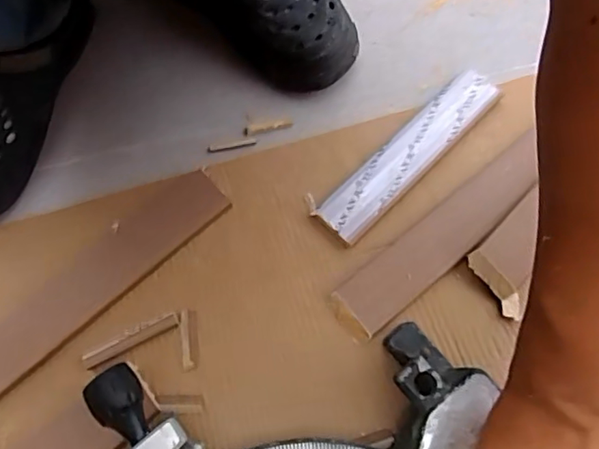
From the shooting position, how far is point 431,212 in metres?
0.542

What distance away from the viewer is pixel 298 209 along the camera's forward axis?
535 millimetres

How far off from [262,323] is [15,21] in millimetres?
344

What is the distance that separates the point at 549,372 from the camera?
32.9 cm

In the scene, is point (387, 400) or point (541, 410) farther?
point (387, 400)

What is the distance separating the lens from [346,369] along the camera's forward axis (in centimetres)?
49.4

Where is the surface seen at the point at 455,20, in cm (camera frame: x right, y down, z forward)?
(18.1, -24.0, 62.7)

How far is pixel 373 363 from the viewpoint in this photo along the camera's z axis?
1.633ft

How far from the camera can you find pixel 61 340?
48.0 centimetres

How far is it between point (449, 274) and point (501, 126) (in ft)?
0.570

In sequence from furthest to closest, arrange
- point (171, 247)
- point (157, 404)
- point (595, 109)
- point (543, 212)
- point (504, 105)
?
point (504, 105) > point (171, 247) > point (157, 404) > point (543, 212) > point (595, 109)

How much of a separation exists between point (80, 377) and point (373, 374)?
253mm

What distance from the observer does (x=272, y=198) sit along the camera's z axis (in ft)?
1.756

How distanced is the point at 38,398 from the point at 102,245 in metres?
0.140

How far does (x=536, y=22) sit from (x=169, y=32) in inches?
16.35

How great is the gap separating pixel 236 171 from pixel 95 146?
0.504 feet

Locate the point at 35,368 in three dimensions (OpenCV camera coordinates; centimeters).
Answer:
(-23.4, 12.4, 47.4)

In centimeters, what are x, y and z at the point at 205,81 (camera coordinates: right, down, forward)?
(-10.6, -15.9, 57.6)

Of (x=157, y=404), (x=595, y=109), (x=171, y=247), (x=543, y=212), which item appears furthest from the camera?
(x=171, y=247)

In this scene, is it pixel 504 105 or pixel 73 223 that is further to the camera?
pixel 504 105

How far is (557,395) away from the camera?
1.091 ft

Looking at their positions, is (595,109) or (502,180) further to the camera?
(502,180)

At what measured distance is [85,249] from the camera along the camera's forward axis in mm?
509
